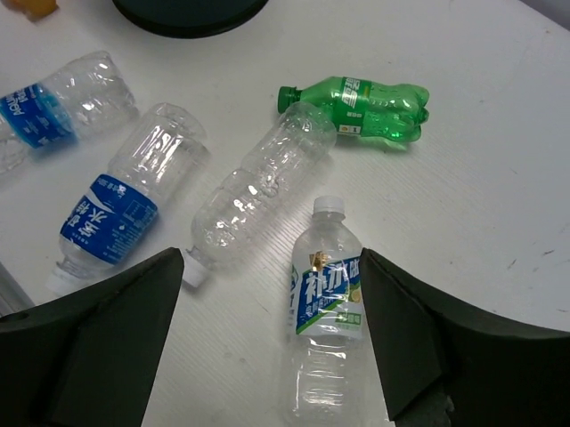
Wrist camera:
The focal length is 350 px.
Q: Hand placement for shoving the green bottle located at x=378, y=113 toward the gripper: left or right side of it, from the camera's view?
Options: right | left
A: right
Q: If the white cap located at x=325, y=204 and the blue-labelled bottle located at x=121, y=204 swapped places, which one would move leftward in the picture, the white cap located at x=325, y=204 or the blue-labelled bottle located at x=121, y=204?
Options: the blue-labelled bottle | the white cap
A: the white cap
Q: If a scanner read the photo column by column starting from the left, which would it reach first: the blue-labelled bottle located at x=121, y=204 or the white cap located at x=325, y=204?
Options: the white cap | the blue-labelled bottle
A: the blue-labelled bottle
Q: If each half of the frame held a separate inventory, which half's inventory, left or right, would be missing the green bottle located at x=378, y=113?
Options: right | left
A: left
